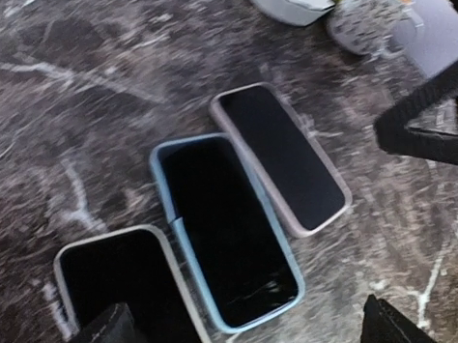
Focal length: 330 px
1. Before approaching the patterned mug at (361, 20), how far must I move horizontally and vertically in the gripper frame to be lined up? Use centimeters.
16.8 centimeters right; 7.8 centimeters up
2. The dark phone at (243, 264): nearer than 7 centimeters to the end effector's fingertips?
no
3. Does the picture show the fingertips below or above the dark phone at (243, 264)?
below
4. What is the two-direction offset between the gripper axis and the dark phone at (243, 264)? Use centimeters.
0.1 centimeters left; 8.2 centimeters down
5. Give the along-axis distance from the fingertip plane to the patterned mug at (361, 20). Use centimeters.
40.7 centimeters
